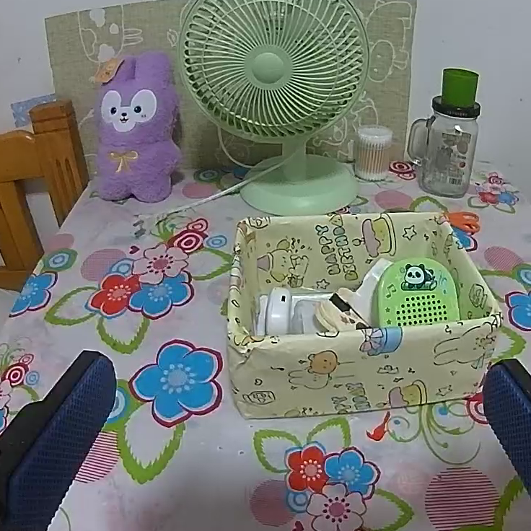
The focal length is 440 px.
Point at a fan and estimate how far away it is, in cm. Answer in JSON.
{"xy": [273, 45], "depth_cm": 43.6}
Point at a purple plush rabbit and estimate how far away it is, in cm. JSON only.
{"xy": [137, 107], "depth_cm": 59.1}
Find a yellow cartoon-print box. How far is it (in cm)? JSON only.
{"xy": [385, 367], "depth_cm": 29.6}
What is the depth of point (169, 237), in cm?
55.4
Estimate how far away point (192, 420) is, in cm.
32.8
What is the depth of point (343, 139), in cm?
73.3
